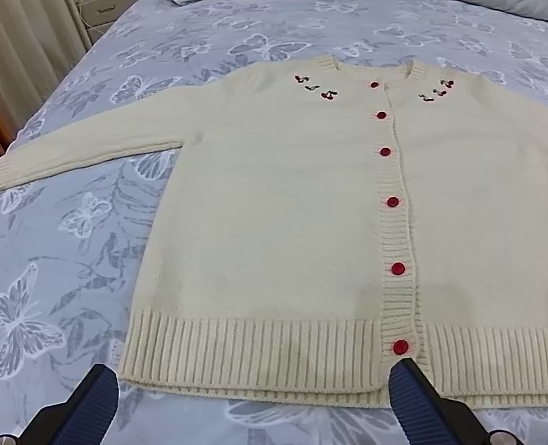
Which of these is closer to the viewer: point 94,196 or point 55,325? point 55,325
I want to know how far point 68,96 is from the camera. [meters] approximately 0.653 m
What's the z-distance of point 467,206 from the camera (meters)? approximately 0.375 m
